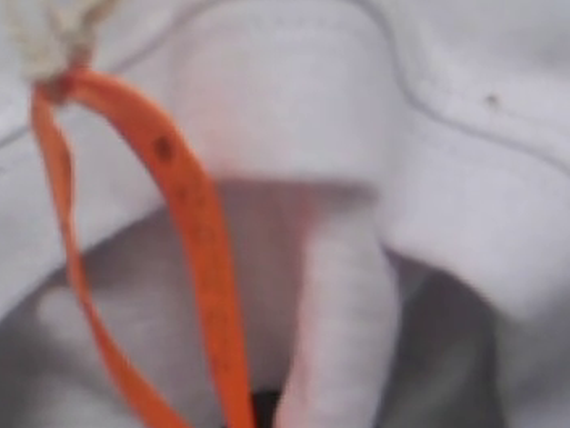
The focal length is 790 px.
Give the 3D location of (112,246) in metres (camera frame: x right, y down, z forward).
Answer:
(-0.023, 0.004, 0.108)

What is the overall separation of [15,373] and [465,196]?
0.068 m

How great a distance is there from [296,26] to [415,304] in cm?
4.5

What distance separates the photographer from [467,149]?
103 mm

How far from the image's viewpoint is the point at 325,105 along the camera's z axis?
9.3 cm

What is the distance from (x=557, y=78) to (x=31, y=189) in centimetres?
7.0

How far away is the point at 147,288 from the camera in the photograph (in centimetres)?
11.0

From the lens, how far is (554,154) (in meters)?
0.102

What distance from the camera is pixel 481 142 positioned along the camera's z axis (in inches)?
4.04

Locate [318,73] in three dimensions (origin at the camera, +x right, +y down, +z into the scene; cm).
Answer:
(0.4, -1.6, 9.4)

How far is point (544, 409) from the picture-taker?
0.399 feet

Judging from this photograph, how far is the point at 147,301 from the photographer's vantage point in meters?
0.111

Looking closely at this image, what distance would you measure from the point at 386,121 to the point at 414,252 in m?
0.017

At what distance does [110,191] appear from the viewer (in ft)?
0.338

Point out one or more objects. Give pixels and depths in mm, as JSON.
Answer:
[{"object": "ribbed collar", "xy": [317, 68], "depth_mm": 94}, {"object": "narrow orange neck tag", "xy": [196, 310], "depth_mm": 110}]
